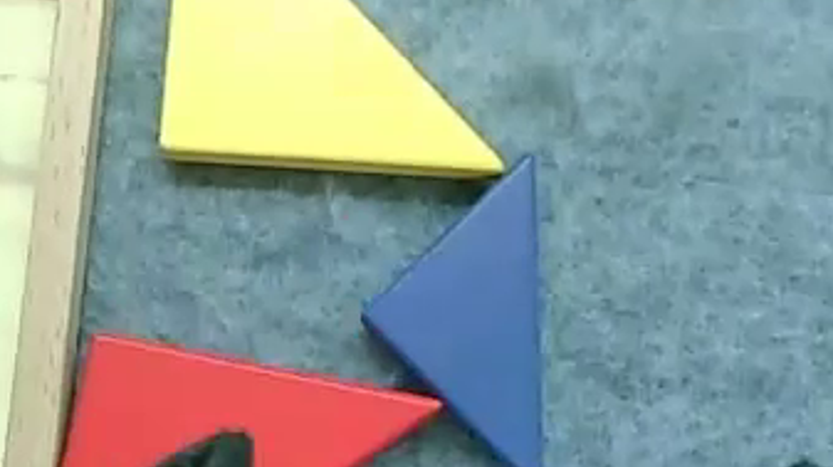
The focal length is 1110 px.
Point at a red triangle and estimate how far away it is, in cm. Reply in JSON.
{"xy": [154, 396], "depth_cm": 21.3}
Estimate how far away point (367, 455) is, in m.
0.210
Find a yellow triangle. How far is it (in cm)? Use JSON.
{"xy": [285, 80], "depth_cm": 22.6}
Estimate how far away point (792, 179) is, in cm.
23.1
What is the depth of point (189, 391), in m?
0.213
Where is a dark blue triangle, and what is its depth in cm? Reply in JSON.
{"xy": [460, 315], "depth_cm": 21.8}
